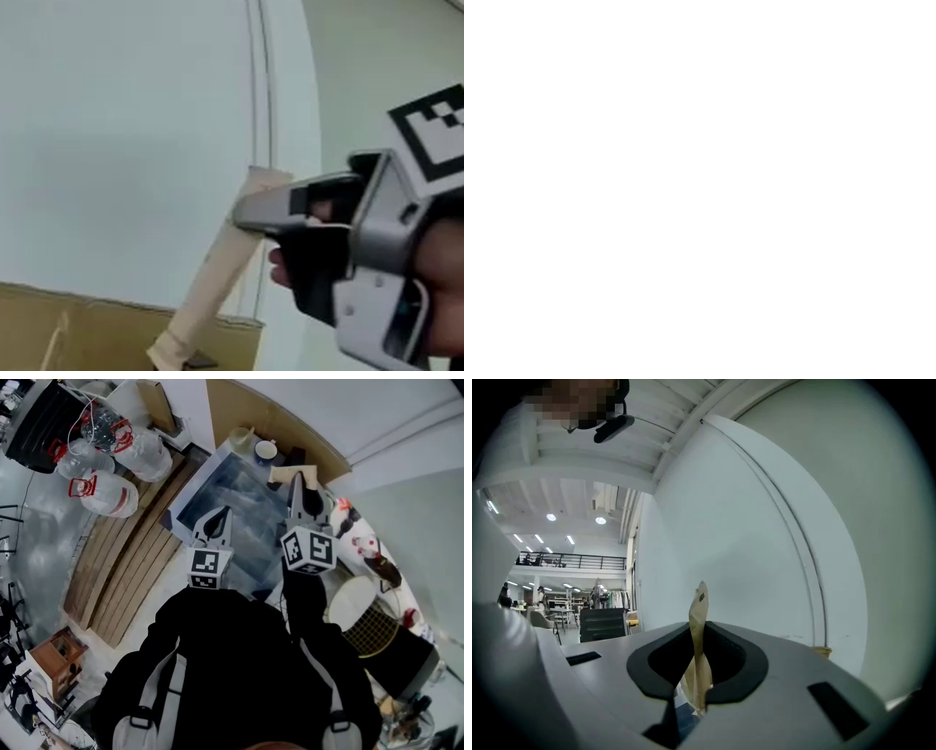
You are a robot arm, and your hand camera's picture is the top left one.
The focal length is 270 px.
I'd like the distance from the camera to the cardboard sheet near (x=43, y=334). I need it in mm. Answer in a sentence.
The cardboard sheet near (x=43, y=334) appears at a camera distance of 331mm.
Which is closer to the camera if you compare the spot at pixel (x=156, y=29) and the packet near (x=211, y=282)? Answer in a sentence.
Between the spot at pixel (x=156, y=29) and the packet near (x=211, y=282), the one that comes first in depth is the packet near (x=211, y=282).
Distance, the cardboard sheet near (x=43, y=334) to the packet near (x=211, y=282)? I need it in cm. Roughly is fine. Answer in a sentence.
Measured point to point, the cardboard sheet near (x=43, y=334) and the packet near (x=211, y=282) are 35cm apart.
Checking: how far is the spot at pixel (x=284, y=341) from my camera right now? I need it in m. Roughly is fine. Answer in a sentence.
In this image, the depth of the spot at pixel (x=284, y=341) is roughly 0.46m.
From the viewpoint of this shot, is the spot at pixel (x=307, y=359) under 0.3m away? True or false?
False
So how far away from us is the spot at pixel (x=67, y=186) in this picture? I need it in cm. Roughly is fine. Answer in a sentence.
From the viewpoint of this photo, the spot at pixel (x=67, y=186) is 44cm away.
